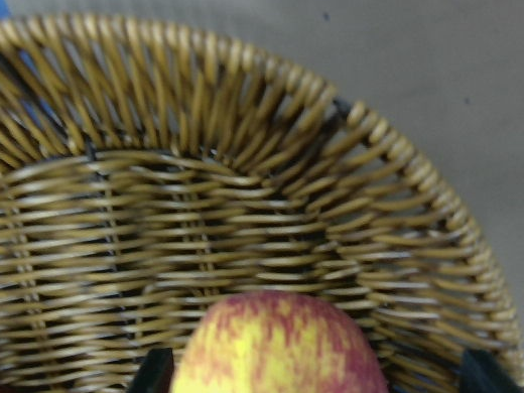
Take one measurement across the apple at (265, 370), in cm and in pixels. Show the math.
True size ≈ 5.9 cm
Opposite edges: (176, 370), (380, 370)
Apparent size = 380 - 176 = 204 px
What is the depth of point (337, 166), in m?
0.15
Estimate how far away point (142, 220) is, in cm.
16.6
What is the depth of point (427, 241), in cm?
15.0
